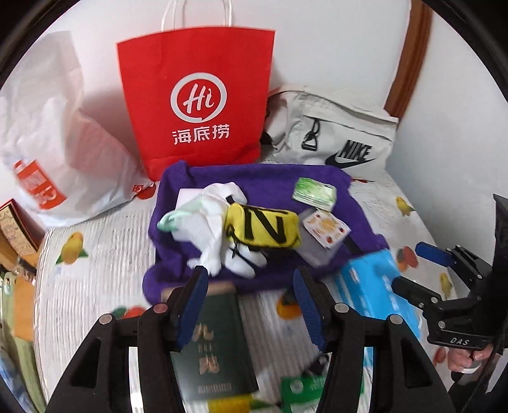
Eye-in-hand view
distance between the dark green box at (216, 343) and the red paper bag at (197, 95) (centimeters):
31.3
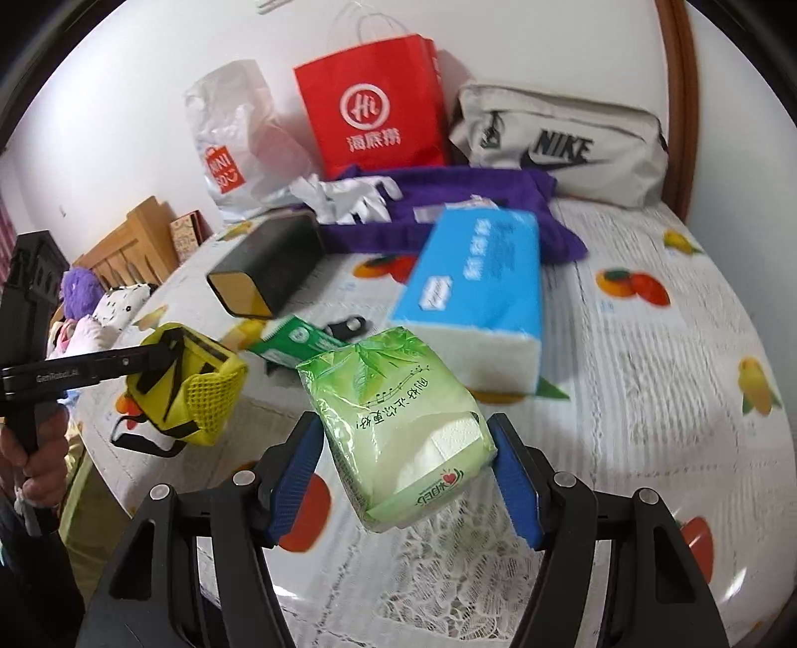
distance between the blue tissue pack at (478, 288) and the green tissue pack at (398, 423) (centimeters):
10.3
